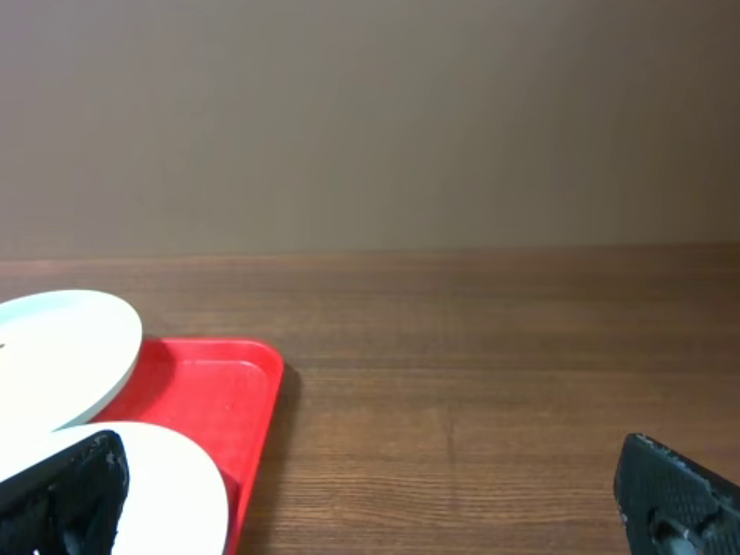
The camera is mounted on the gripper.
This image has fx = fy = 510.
Is the horizontal gap from the tray near (199, 390) to the left edge bigger than half the image width? Format: JSON
=> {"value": "no"}
Assuming grippers parked at each side edge of the image and the closer one picks things up, will the right gripper pick up the smeared plate near (14, 376)? Format: JSON
=> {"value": "no"}
